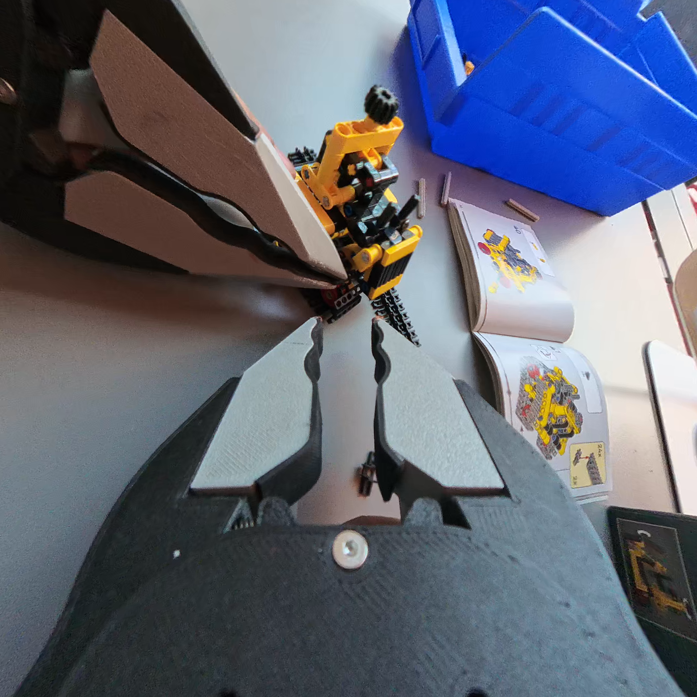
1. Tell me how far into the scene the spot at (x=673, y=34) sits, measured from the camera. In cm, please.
32.0 cm.
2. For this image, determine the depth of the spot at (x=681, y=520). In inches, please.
6.7 in.
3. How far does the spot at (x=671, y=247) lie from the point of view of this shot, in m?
0.410 m.
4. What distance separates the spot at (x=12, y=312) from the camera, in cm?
11.6 cm.
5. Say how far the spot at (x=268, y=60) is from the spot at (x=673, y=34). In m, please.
0.446 m.
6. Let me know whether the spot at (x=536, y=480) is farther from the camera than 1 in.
Yes.
